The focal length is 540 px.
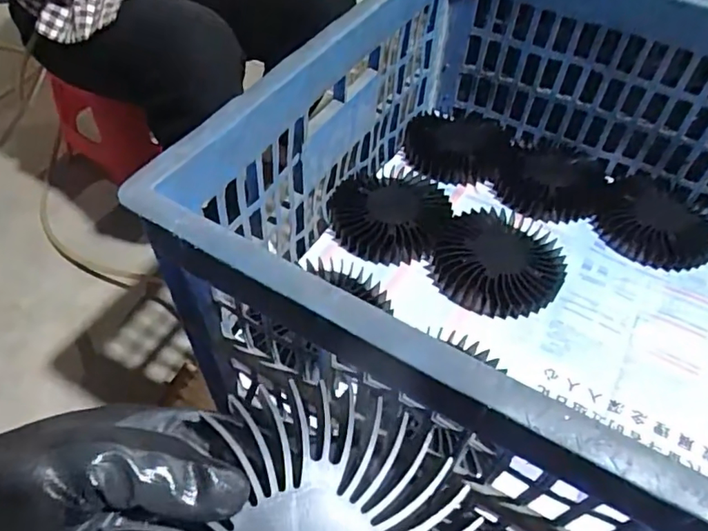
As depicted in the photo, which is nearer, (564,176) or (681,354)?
(681,354)

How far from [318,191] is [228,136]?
232 mm

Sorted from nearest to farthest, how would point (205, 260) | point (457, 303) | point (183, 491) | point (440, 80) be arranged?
point (183, 491), point (205, 260), point (457, 303), point (440, 80)

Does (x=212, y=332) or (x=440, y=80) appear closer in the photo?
(x=212, y=332)

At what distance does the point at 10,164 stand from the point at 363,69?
2.997ft

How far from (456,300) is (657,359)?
0.23 meters

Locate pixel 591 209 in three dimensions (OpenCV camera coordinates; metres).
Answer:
(0.321, -0.076, 0.734)

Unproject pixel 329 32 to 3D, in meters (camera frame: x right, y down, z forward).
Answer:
(-0.025, -0.235, 0.545)

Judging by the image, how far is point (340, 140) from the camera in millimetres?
661

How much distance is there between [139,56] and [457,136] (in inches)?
17.73

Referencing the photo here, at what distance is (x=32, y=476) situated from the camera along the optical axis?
19.5cm

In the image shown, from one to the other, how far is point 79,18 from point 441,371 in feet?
2.21

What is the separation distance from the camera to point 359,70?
2.035ft

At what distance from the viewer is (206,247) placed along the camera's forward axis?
36.7cm

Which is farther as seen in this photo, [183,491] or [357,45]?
[357,45]

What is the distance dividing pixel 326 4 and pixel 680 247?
1.867 ft

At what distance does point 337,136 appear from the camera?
649 mm

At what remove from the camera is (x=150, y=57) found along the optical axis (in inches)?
26.17

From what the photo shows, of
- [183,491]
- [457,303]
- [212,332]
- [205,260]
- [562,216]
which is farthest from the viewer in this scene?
[562,216]

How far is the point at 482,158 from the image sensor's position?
0.77 meters

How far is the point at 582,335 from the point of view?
2.049 feet

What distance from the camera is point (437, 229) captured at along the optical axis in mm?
687

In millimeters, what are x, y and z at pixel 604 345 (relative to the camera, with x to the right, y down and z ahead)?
(284, 91, 613)
